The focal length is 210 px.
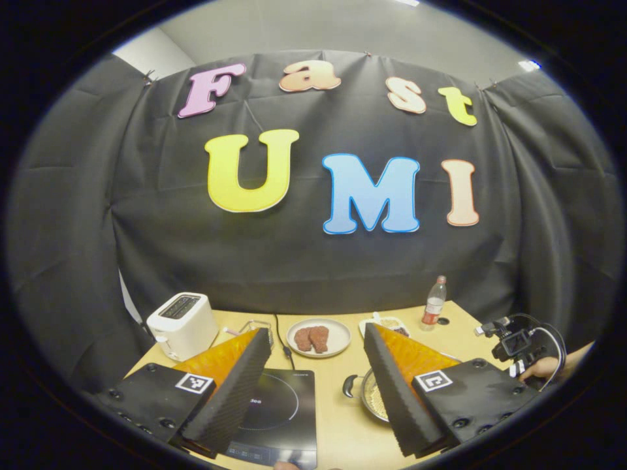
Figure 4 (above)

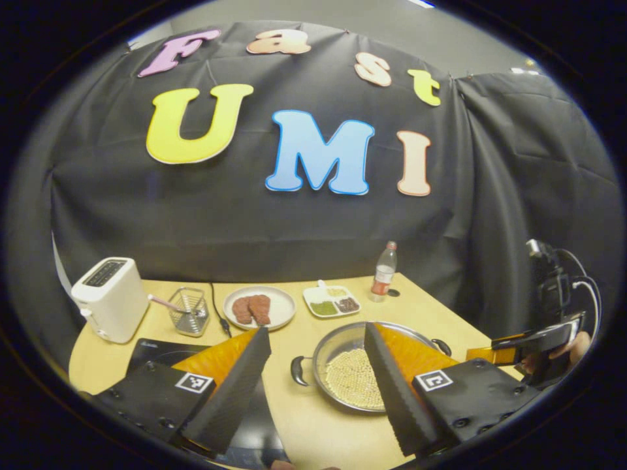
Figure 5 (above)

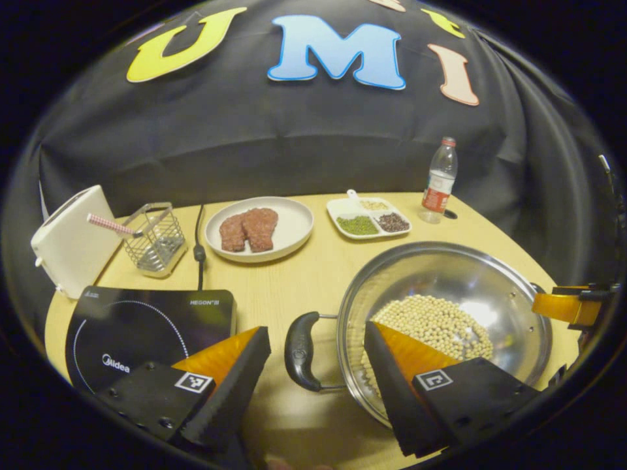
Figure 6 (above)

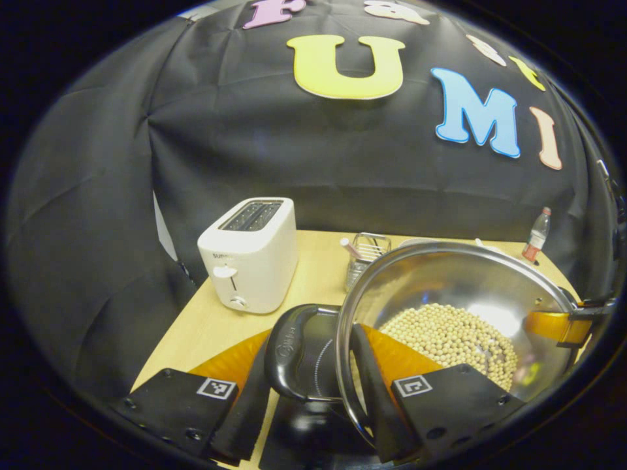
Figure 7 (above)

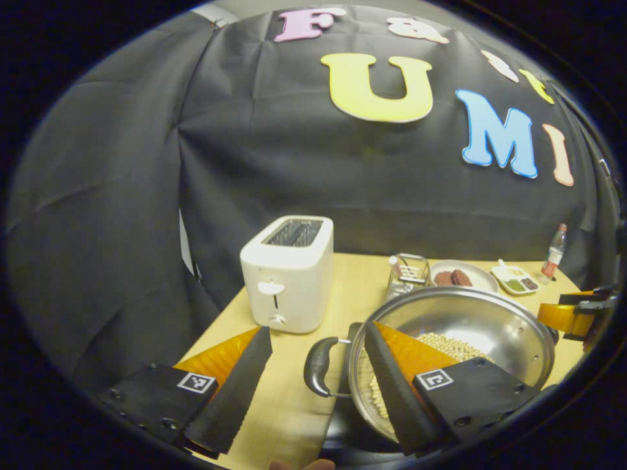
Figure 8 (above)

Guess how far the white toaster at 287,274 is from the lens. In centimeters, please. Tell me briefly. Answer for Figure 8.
Looks like 22.7 centimetres.
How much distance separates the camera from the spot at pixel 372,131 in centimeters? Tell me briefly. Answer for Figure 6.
Roughly 42.4 centimetres from the viewpoint.
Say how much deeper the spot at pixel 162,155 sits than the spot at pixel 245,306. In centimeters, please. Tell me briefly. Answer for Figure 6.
Estimated 12.6 centimetres.
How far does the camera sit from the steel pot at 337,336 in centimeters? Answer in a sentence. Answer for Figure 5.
I'd estimate 37.3 centimetres.
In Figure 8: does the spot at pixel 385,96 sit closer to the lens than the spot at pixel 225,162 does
Yes.
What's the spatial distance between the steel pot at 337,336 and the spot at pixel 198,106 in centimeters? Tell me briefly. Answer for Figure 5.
Best guess: 75.8 centimetres.
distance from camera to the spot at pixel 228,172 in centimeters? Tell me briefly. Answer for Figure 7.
53.6 centimetres from the camera.
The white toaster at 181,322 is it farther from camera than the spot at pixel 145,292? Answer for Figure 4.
No.
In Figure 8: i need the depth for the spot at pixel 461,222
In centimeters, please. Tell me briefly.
Maybe 46.2 centimetres.
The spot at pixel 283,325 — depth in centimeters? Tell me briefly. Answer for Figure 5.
46.4 centimetres.
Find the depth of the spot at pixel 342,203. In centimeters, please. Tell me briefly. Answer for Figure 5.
Approximately 64.4 centimetres.
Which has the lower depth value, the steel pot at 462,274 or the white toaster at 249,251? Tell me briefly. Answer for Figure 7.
Closer: the steel pot
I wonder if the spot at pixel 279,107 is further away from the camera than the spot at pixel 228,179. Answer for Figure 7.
No.
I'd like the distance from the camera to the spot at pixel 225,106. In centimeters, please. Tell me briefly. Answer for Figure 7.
Estimated at 41.5 centimetres.
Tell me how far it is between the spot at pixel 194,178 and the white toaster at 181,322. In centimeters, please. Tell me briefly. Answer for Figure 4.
Around 52.1 centimetres, point to point.
